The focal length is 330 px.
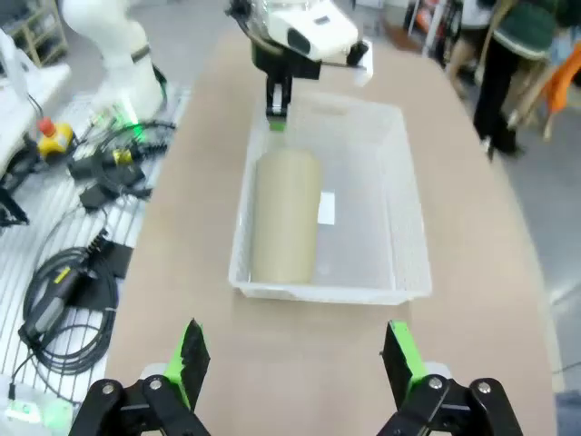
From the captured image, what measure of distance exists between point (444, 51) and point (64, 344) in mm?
2920

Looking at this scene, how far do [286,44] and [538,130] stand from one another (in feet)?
8.925

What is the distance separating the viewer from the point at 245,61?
2.176 ft

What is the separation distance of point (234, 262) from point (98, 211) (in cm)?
45.0

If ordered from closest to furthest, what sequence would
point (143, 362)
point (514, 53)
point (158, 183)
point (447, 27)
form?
point (143, 362), point (158, 183), point (514, 53), point (447, 27)

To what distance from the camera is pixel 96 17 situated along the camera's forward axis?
446 mm

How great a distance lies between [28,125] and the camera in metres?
0.671

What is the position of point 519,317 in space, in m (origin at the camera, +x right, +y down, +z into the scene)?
(0.326, 0.125, 0.385)

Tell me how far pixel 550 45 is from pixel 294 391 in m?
1.877

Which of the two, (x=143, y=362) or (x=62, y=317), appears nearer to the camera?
(x=143, y=362)

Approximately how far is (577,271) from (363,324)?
6.076 feet

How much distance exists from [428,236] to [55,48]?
348.8 cm

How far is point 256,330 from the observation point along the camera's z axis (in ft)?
1.192

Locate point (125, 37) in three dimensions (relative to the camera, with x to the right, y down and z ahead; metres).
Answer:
(-0.346, -0.398, 0.540)

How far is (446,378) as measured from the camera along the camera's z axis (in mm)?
92

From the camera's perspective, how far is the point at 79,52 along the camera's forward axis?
7.401 feet

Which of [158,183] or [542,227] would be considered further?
[542,227]

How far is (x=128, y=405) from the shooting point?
83 millimetres

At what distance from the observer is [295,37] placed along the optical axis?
0.936 feet

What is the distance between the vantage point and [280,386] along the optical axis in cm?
32.9

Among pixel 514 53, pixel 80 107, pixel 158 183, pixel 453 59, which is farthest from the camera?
pixel 453 59

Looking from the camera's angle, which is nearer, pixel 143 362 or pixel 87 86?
pixel 143 362

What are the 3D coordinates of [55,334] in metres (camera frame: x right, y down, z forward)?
(-0.421, 0.186, 0.459)
